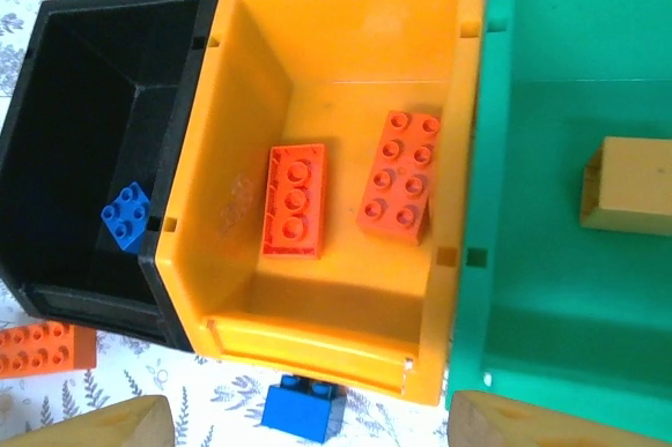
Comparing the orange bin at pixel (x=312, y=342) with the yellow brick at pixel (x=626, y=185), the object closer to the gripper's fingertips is the orange bin.
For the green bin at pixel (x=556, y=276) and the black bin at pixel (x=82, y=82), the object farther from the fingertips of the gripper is the black bin.
